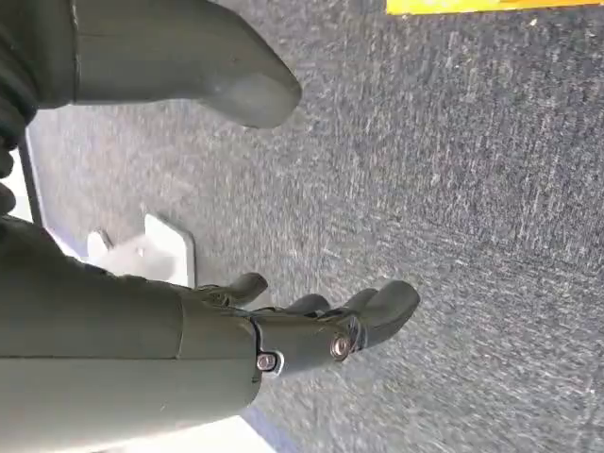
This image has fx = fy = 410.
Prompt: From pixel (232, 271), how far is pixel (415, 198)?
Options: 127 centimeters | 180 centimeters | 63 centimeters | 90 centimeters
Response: 63 centimeters

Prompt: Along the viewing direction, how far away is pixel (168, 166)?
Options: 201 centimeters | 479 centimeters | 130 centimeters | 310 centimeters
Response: 130 centimeters

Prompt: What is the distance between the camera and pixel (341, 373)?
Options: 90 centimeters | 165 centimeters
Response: 90 centimeters

